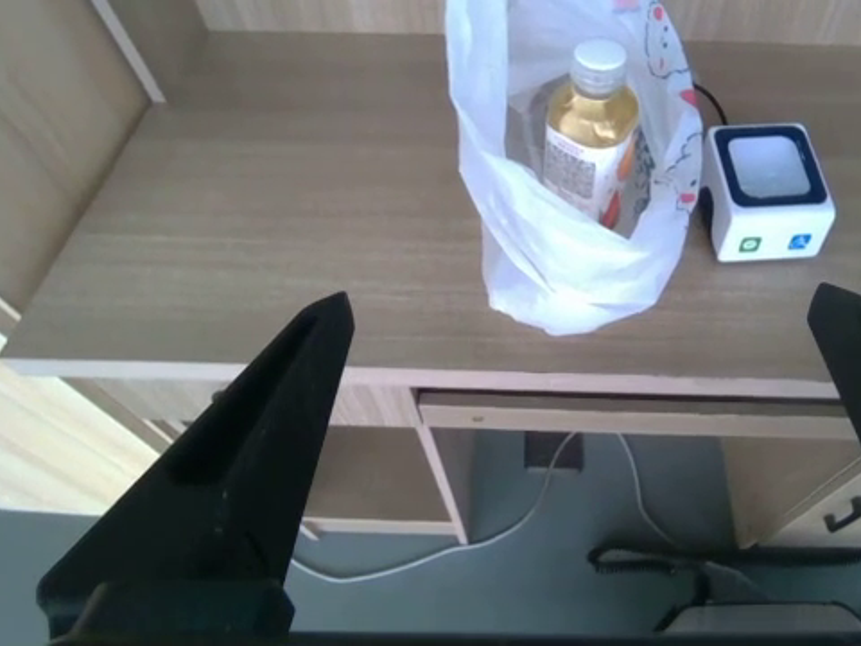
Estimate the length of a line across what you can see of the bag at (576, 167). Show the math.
Real span ~ 18.6 cm
Edges: (460, 167), (700, 167)
Span in the image = 700 - 460 = 240 px
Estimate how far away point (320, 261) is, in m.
0.532
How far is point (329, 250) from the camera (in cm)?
54.0
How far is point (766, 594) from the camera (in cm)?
103.8
